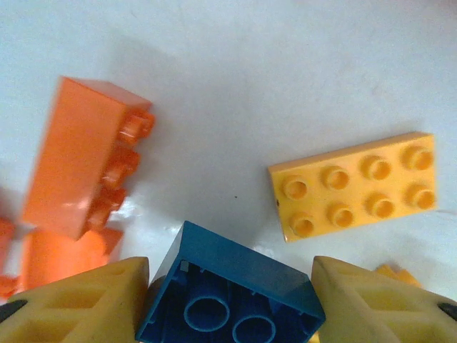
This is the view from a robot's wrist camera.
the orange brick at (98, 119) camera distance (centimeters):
7.9
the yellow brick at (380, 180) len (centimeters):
6.2
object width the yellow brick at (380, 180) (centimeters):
3.2
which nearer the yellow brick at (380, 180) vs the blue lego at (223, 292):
blue lego
